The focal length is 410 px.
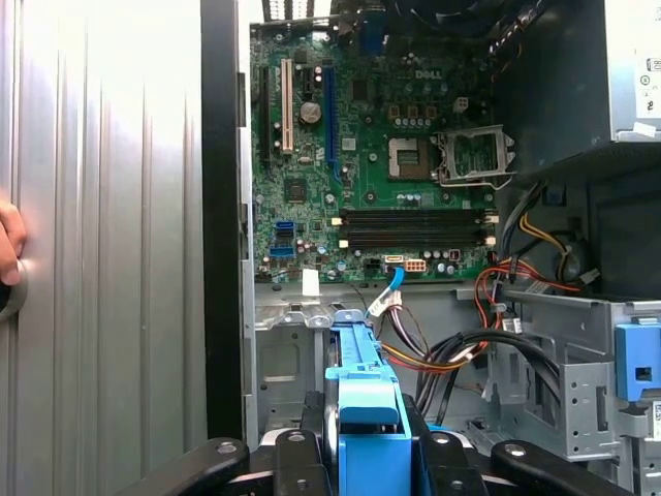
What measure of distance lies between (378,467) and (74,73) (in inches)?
17.65

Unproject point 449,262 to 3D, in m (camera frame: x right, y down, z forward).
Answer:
(0.117, 0.009, 0.403)

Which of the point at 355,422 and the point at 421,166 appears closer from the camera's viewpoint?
the point at 355,422

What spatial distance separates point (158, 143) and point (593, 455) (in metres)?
0.433

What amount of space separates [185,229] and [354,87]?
217 mm

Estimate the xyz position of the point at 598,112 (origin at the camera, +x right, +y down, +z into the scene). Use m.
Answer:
(0.184, -0.097, 0.278)

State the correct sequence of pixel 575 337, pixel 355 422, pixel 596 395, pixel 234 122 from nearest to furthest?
pixel 355 422 < pixel 234 122 < pixel 596 395 < pixel 575 337

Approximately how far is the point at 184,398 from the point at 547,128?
0.406 meters

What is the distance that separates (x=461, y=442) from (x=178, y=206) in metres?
0.356

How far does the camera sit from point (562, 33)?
31.1 centimetres

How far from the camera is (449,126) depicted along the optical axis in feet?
1.331

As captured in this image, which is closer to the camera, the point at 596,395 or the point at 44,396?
the point at 596,395

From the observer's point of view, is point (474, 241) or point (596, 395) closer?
point (596, 395)

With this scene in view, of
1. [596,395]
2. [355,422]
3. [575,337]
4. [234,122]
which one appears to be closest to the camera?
[355,422]

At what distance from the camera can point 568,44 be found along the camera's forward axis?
0.305 metres

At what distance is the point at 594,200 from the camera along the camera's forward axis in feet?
1.376

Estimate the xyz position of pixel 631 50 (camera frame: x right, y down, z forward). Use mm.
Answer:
(200, -135, 269)

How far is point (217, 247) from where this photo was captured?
8.94 inches

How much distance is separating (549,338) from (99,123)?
0.449 m

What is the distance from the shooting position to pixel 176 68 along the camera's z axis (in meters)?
0.400

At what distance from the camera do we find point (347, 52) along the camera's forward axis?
0.401 meters

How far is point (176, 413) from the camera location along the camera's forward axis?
1.282 ft

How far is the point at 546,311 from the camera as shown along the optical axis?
32.8 centimetres
